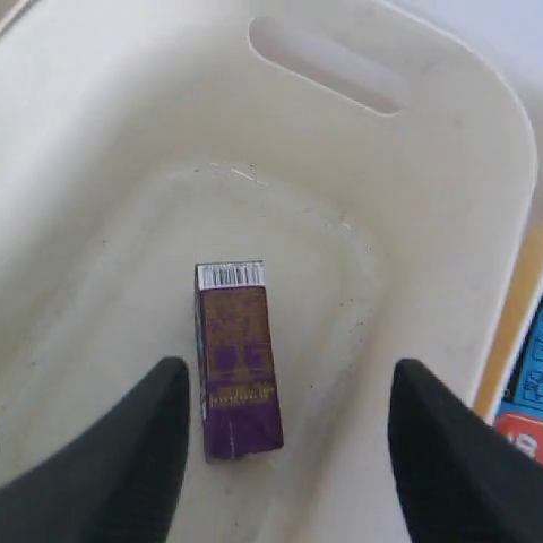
Across and up/down, how far is the square bin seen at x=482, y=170 from where the TCP is pointing? [inches] Just the number. Positive means right and down.
+2.7, -1.1

Is the purple carton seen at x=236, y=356 less than 7 inches from where the fingers end? True or false?
True.

Please estimate how far the square bin lies ahead of the gripper tips along its pointing axis. [inches] Just the number.
3.9

